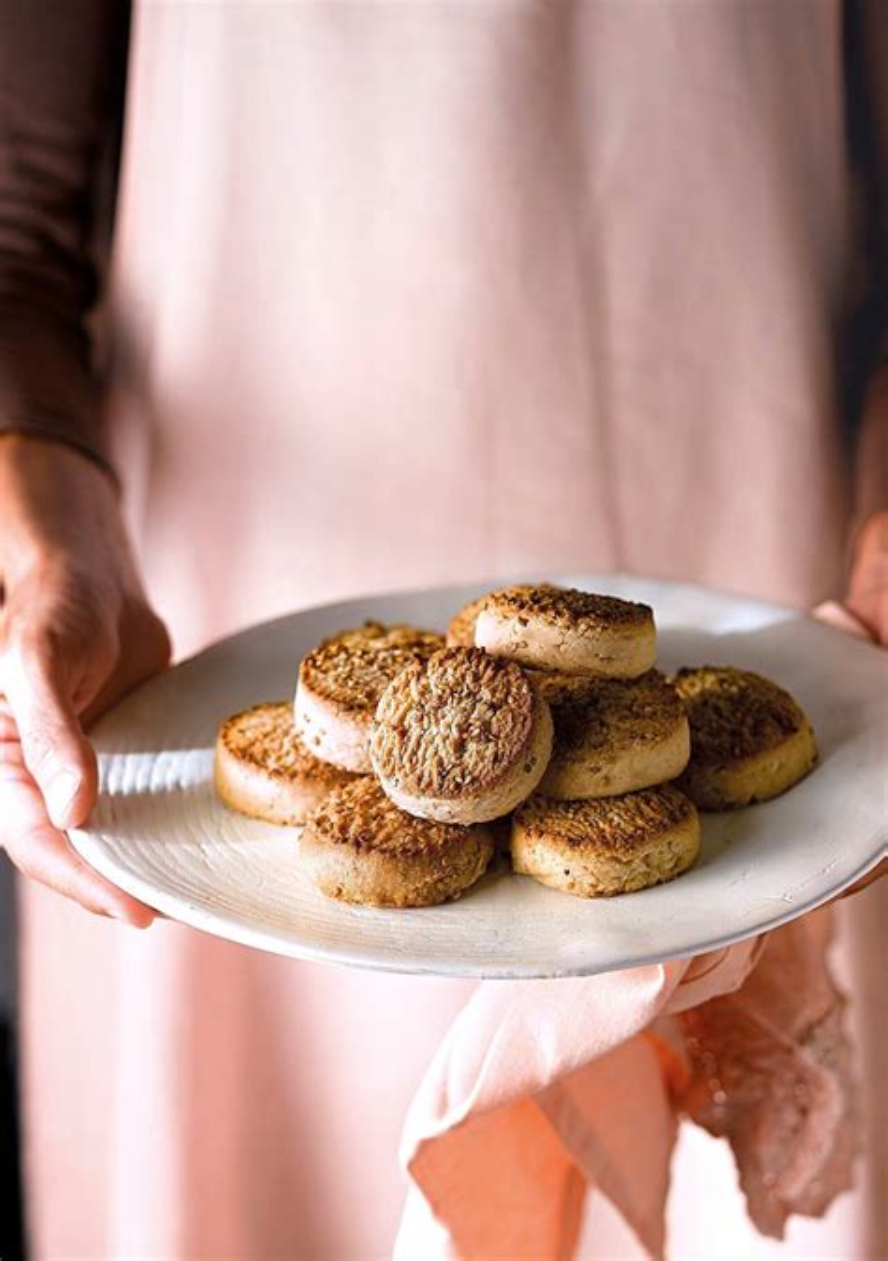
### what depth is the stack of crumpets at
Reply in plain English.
68.4 cm or so.

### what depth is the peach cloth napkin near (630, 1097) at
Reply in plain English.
82.2 cm or so.

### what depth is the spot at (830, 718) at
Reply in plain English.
79.0 cm or so.

